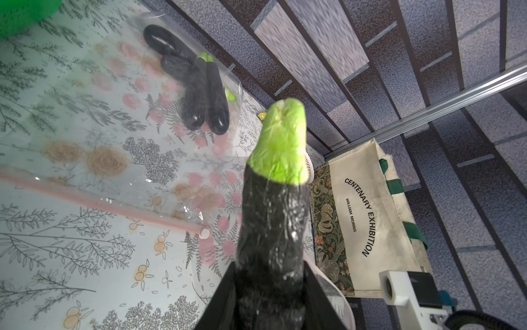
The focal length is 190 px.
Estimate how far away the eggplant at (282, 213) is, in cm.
7.5
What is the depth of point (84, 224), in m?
0.211
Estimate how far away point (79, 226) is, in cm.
20.8
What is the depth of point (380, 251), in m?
0.412
